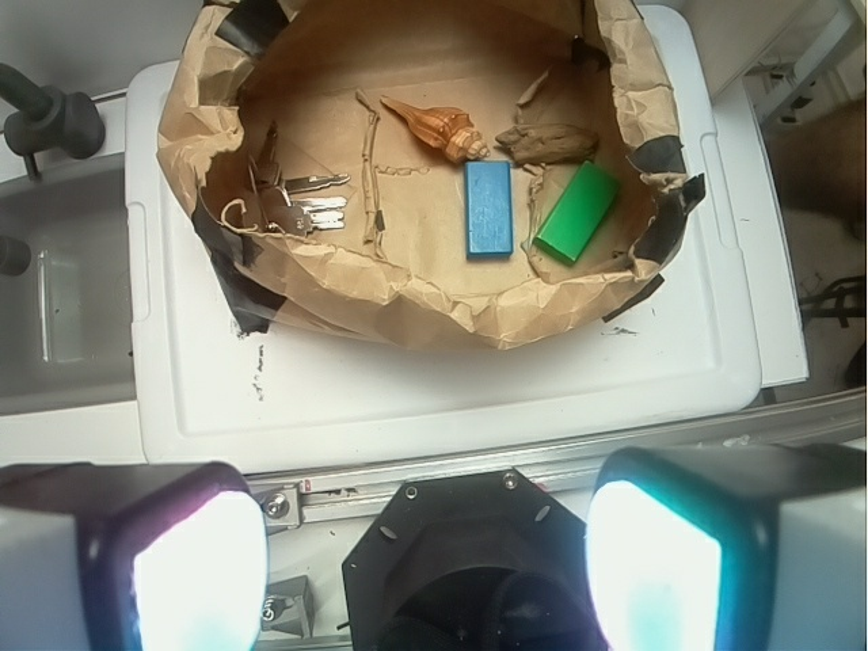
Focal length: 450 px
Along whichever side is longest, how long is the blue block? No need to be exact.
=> Approximately 6 cm
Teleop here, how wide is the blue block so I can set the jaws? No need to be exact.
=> Approximately 3 cm
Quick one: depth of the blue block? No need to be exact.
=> Approximately 29 cm
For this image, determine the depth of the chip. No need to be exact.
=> Approximately 29 cm
